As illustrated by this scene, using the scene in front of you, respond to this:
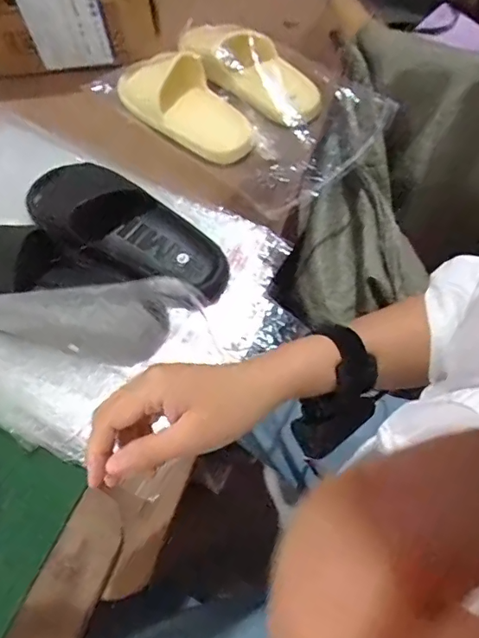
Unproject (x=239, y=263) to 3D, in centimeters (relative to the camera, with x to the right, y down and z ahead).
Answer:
(-0.1, -6.5, 58.4)

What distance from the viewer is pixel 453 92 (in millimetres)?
653

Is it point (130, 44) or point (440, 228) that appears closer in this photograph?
point (130, 44)

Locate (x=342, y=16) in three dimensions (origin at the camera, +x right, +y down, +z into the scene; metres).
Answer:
(0.153, -0.448, 0.741)

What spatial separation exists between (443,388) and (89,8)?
669 mm

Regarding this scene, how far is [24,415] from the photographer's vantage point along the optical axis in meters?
0.50

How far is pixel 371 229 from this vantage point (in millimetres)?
653

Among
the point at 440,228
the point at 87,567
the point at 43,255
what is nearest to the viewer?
the point at 87,567

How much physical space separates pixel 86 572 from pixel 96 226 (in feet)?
1.16

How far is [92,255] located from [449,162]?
20.76 inches

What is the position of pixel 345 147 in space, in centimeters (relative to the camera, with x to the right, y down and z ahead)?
(14.8, -24.1, 70.2)

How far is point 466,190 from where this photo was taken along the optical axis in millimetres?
776

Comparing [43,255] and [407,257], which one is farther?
[407,257]

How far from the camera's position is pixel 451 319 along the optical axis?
369 millimetres

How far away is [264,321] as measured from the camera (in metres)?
0.55

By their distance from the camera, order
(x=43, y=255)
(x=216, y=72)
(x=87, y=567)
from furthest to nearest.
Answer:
(x=216, y=72), (x=43, y=255), (x=87, y=567)

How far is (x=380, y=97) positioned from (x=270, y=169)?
171 mm

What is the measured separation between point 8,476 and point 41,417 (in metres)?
0.06

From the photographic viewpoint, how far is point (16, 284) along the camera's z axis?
53.7 centimetres

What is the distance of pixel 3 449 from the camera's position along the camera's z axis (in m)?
0.48

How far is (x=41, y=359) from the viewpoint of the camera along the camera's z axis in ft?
1.74

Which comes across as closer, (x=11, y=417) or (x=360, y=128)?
(x=11, y=417)

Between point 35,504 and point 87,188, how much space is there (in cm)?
34.8
